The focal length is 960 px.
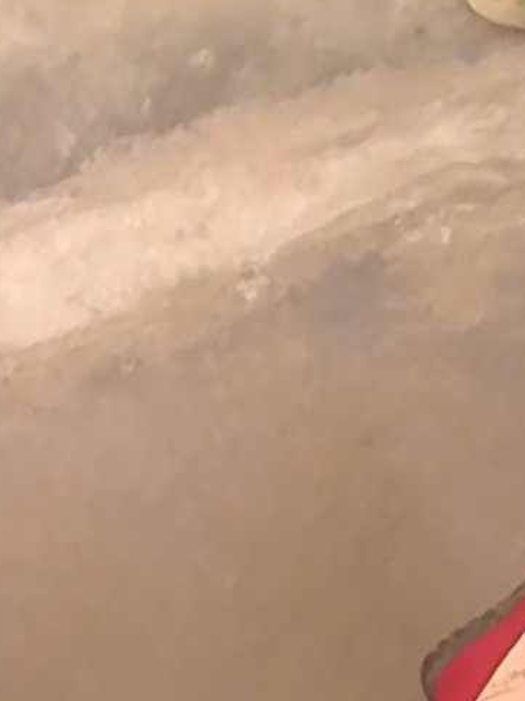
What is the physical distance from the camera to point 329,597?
91.9cm

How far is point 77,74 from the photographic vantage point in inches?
57.83

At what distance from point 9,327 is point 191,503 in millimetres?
313

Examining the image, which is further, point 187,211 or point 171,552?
point 187,211

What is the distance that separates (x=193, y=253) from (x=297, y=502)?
38.8cm

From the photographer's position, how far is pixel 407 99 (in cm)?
149.5

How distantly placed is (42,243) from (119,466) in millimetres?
365

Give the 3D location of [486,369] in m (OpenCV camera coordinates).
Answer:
(0.259, 0.022, 1.123)

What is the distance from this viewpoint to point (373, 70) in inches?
60.85

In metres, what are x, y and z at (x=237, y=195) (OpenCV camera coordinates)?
(-0.033, -0.206, 1.309)

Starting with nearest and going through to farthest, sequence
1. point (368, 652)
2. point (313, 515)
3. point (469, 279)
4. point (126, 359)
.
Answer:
point (368, 652), point (313, 515), point (126, 359), point (469, 279)

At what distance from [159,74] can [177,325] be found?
21.45 inches

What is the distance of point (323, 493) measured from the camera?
3.295 ft

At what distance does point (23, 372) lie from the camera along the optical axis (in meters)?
1.072

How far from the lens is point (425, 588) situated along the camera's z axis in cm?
92.7

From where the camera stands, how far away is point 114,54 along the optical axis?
1.522 metres

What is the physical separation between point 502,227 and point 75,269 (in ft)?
1.823

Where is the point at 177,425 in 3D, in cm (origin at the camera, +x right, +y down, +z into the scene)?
(-9.2, 8.2, 104.0)

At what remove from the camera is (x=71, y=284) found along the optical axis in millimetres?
1175

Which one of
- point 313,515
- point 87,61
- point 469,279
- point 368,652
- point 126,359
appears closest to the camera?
point 368,652

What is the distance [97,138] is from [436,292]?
0.538 metres

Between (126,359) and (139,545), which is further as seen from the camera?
(126,359)

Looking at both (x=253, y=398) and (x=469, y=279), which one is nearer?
(x=253, y=398)
